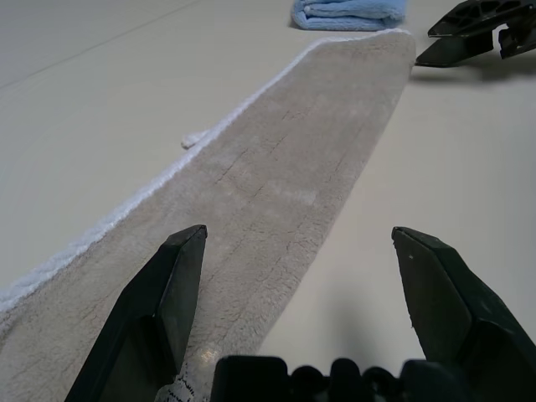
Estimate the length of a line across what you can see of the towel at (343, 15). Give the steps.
True size ≈ 14.9 cm
Edge pixels: (292, 15), (404, 15)
Apparent size = 404 - 292 = 112 px
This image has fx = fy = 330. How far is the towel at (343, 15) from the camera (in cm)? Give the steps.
Distance = focal length * true size / apparent size = 330 * 14.9 / 112 = 43.9 cm
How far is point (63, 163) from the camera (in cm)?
26.3
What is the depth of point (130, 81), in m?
0.362
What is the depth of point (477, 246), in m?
0.195
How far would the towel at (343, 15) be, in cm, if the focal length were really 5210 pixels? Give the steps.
Distance = focal length * true size / apparent size = 5210 * 14.9 / 112 = 693.1 cm
